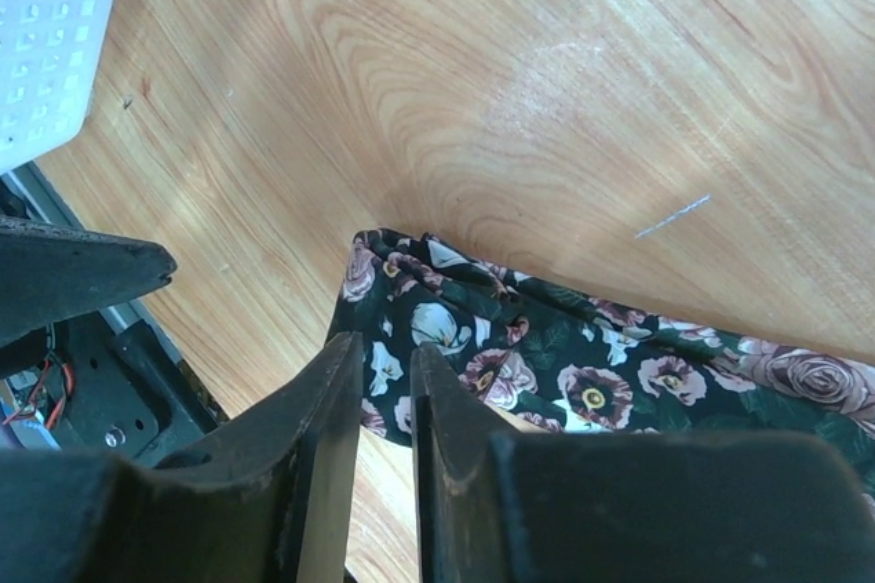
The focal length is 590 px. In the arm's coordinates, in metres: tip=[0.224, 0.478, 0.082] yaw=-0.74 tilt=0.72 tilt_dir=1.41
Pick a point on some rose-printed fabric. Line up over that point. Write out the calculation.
Rose-printed fabric: at (590, 364)
Going straight down, the gripper lands at: (406, 329)
Offset right in the image ~ 0.042 m
Offset up in the image ~ -0.018 m
Image right, in the arm's axes = (cos(yaw), sin(yaw)) = (cos(-0.74), sin(-0.74)) = (0.738, -0.674)
Image up, in the arm's axes = (-sin(yaw), cos(yaw)) = (0.674, 0.738)
Move = offset right * image right + offset up * image up = 0.042 * (0.738, -0.674) + (-0.018) * (0.674, 0.738) = (0.019, -0.042) m
Goal = tip + move = (0.224, 0.478) + (0.019, -0.042) = (0.243, 0.436) m
Distance to move = sqrt(0.019**2 + (-0.042)**2) = 0.046 m
Lined up before moving (within 0.02 m)? 0.046 >= 0.02, so no
